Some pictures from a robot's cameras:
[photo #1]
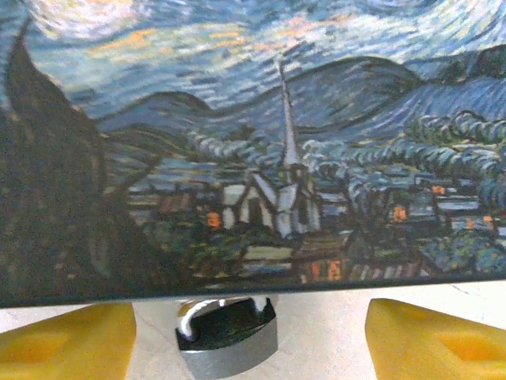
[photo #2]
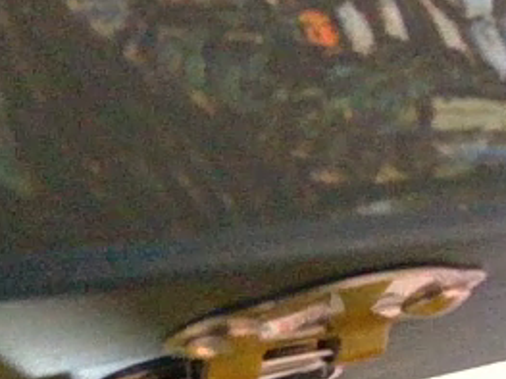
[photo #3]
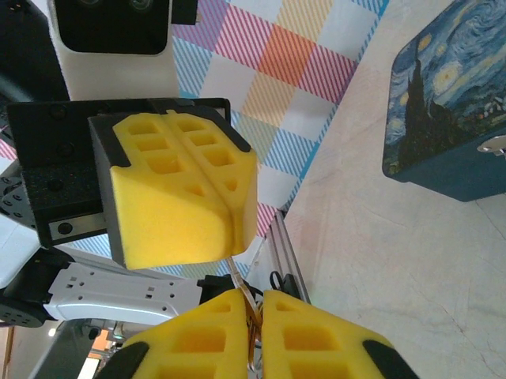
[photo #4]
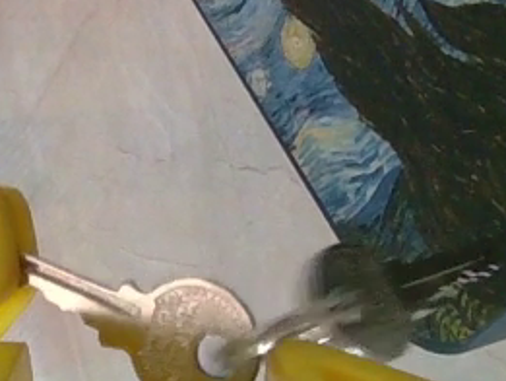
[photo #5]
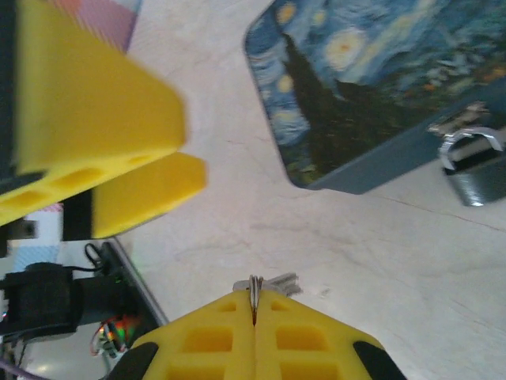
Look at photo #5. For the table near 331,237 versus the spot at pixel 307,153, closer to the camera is the spot at pixel 307,153.
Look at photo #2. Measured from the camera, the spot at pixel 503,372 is 468 millimeters away.
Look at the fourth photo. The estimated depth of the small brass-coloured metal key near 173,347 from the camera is 96 millimeters.
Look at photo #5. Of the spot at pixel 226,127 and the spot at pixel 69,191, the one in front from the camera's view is the spot at pixel 69,191.
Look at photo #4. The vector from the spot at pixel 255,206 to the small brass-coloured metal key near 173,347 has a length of 215 millimeters.
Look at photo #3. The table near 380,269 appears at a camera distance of 328 millimeters.
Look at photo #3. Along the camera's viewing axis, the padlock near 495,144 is 171 millimeters out.
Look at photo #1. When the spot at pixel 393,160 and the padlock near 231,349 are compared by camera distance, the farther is the padlock near 231,349.
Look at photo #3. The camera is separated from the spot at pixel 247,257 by 775 millimeters.
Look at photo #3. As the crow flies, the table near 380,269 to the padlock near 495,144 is 191 millimeters.
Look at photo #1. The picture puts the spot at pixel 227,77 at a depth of 63 millimeters.
